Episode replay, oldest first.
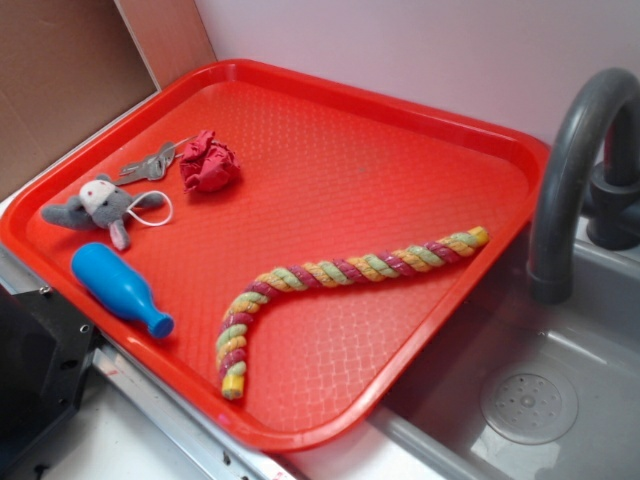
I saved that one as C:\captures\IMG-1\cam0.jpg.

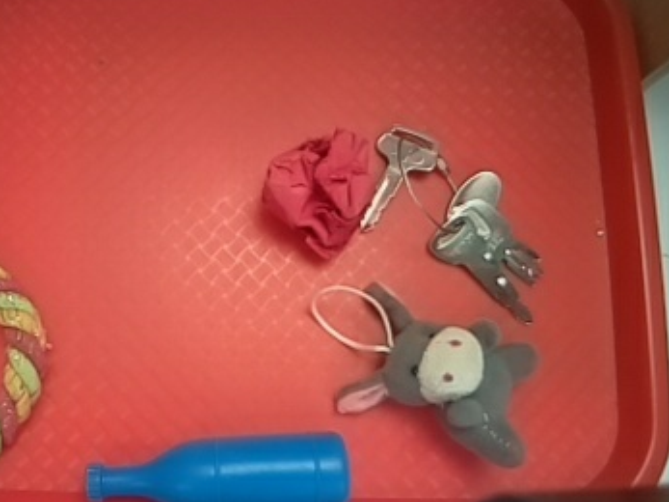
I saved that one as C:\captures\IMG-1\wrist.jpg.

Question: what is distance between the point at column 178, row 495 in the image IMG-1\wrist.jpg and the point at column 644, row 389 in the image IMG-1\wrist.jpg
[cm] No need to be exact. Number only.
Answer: 21

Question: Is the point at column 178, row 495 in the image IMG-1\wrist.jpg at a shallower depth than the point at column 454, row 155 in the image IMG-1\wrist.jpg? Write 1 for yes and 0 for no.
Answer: 1

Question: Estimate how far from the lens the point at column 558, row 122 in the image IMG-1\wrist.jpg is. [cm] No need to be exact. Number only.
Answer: 33

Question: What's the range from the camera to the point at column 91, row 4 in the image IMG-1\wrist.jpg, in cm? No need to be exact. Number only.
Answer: 30

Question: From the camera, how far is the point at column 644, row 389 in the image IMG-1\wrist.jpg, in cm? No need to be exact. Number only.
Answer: 30

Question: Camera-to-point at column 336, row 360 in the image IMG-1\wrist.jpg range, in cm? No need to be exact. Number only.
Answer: 28

